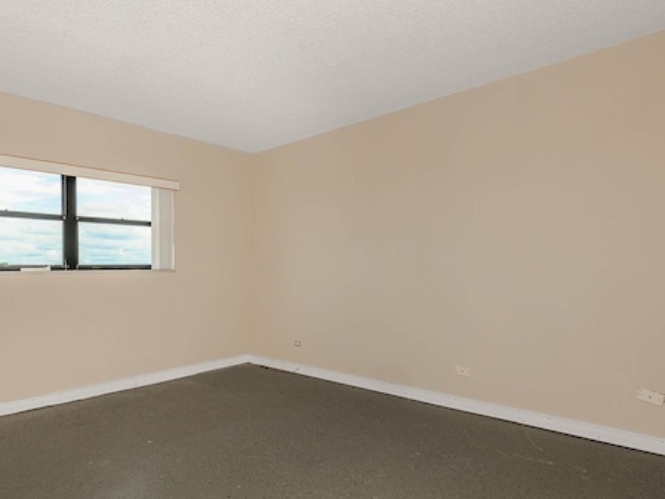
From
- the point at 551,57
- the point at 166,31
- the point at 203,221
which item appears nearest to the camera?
the point at 166,31

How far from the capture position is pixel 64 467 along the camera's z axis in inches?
86.7

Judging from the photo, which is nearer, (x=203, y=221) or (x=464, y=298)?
(x=464, y=298)

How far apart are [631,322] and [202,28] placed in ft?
11.2

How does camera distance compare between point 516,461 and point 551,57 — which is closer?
point 516,461

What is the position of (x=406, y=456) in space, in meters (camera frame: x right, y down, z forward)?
(0.47, 1.35, 2.60)

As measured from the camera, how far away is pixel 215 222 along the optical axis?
481cm

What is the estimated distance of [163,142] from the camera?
431 centimetres

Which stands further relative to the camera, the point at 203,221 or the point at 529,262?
the point at 203,221

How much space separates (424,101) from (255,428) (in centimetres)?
320

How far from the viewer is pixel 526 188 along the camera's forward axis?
3.38m

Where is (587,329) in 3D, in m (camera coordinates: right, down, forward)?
(1.79, 0.59, 3.08)

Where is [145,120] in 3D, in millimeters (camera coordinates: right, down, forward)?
(-1921, -1311, 3979)

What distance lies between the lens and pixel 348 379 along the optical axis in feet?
13.9

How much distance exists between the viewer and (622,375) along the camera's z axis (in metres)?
2.96

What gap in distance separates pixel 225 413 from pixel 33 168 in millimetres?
2713

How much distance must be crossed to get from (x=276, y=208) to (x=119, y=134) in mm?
1939

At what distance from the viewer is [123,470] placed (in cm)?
221

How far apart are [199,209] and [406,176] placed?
2.36 m

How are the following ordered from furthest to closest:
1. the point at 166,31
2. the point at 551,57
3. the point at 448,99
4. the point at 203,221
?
the point at 203,221 → the point at 448,99 → the point at 551,57 → the point at 166,31

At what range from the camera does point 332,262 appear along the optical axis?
14.7ft

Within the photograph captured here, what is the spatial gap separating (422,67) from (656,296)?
7.35 ft

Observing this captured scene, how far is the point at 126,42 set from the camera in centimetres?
262
